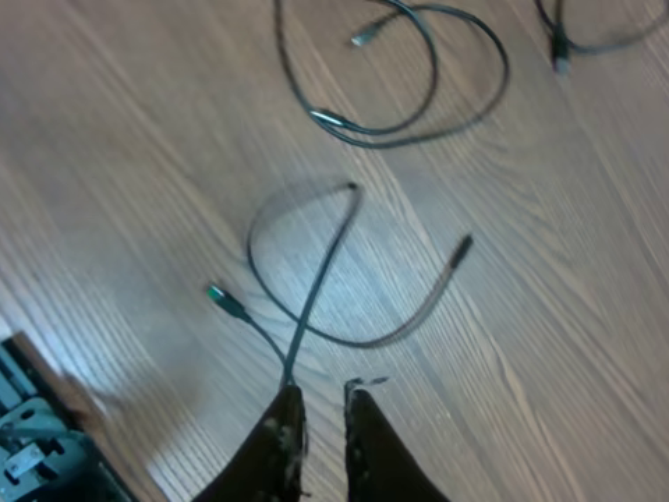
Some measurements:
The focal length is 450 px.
Does the point at (x=204, y=393) or the point at (x=537, y=399) sit farther from the camera? Answer in JSON.
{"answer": "point at (x=537, y=399)"}
Estimate the camera's range to the point at (x=251, y=349). Give it in millimeters. Answer in JSON.
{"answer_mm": 423}
At what distance from the camera does the point at (x=392, y=289) appear (millimeters)? Answer in JSON.
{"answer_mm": 449}
